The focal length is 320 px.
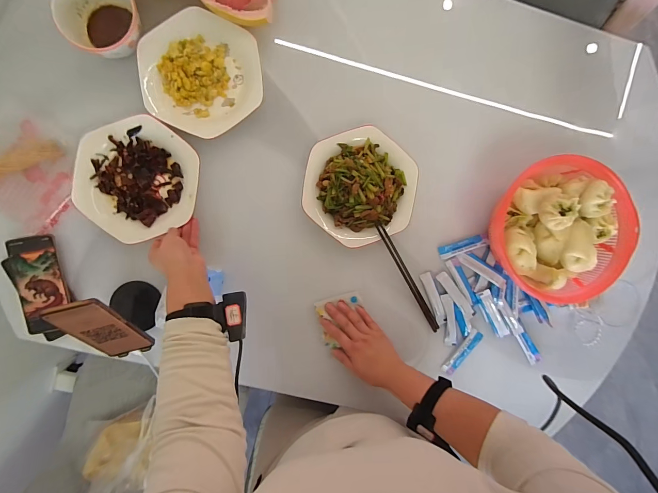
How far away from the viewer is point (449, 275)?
0.608 m

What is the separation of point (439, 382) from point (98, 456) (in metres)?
0.804

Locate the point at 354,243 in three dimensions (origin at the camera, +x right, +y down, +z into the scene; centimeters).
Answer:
(4.7, -0.5, 57.8)

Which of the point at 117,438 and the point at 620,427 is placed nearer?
the point at 117,438

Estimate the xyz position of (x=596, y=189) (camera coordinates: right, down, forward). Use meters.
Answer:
(0.428, -0.092, 0.504)

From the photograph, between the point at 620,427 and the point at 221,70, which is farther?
the point at 620,427

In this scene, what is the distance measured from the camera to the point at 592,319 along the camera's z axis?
59.1 centimetres

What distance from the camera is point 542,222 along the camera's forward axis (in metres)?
0.520

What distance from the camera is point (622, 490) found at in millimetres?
1325

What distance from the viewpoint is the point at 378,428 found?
1.599ft

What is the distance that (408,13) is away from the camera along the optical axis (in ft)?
1.946

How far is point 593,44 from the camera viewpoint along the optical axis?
1.941 feet

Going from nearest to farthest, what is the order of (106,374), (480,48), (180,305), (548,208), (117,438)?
(180,305) < (548,208) < (480,48) < (117,438) < (106,374)

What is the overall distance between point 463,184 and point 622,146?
0.394 m

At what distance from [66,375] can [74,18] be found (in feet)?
2.997

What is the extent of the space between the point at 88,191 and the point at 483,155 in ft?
2.403

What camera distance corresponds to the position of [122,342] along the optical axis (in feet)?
1.590

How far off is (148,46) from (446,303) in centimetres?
69.5

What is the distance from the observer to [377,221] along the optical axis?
1.847 ft

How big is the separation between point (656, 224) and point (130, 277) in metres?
1.033

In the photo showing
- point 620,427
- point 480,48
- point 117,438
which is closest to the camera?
point 480,48

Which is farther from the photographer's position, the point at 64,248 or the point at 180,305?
the point at 64,248

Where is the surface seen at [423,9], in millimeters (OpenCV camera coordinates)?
(175, -436, 581)
